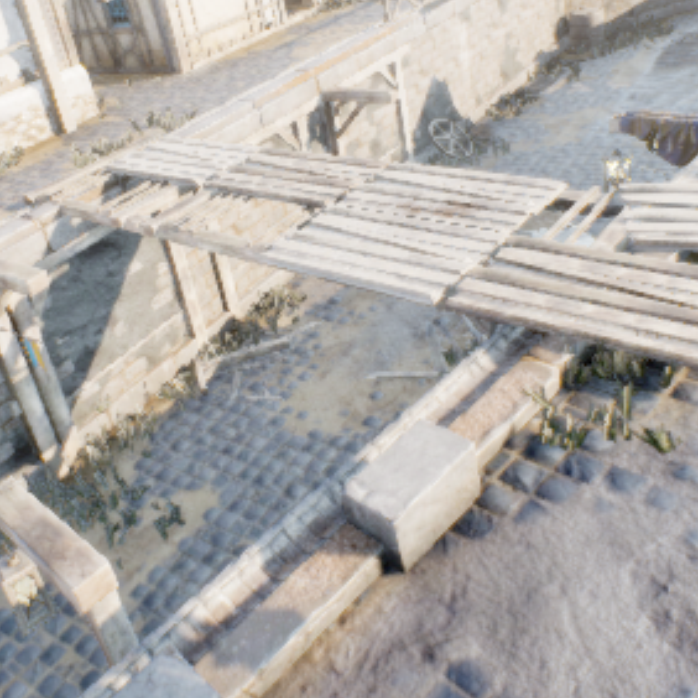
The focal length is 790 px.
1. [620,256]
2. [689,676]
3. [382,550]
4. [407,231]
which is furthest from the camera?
[407,231]

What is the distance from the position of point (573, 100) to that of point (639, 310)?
16.0m

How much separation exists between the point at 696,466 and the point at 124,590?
21.4 feet

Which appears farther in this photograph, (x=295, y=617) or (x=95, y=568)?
(x=95, y=568)

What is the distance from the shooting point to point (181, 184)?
32.3ft

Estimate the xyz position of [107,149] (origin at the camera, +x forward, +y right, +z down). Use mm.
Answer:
(11616, -3734, -3096)

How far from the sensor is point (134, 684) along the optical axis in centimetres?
390

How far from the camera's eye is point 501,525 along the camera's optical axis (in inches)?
193

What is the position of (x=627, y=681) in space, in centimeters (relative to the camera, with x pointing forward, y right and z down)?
(407, 125, 147)

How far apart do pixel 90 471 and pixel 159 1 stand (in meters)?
9.80

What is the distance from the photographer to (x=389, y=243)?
7450 millimetres

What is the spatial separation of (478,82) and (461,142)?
224 cm

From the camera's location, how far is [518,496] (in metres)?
5.07

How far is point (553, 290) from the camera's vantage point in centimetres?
633

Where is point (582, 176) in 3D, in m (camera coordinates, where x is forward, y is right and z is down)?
(16.31, 4.75, -3.62)

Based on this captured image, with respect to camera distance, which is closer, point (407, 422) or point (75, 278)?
point (407, 422)

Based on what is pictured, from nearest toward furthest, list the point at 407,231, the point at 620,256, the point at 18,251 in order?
the point at 620,256, the point at 407,231, the point at 18,251

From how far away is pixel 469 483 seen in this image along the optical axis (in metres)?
4.98

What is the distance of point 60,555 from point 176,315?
24.9ft

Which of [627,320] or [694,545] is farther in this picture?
[627,320]

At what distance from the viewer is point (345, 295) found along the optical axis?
13854mm

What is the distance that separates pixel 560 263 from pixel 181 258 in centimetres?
695

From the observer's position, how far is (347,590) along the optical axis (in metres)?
4.55
